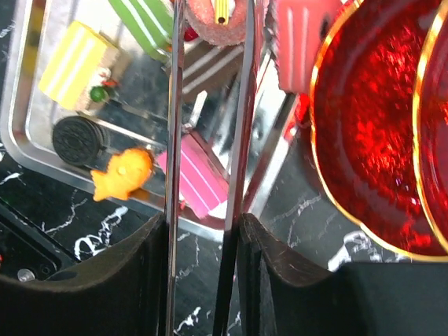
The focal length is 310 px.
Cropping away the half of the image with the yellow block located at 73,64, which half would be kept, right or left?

Right

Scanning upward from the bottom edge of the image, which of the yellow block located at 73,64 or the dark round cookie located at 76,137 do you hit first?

The dark round cookie

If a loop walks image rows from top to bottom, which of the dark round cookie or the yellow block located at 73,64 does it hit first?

The yellow block

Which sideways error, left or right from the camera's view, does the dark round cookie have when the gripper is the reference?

Left

